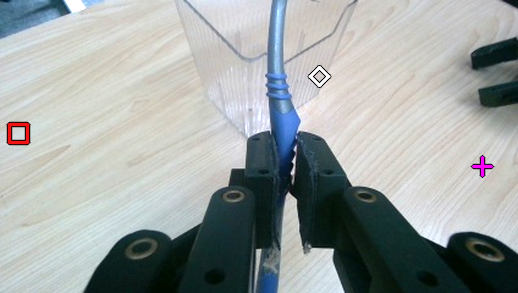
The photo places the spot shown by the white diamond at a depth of 25.0 cm.
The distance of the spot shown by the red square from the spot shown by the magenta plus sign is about 44.3 cm.
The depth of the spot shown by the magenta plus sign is 24.7 cm.
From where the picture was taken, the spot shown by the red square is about 25.3 cm away.
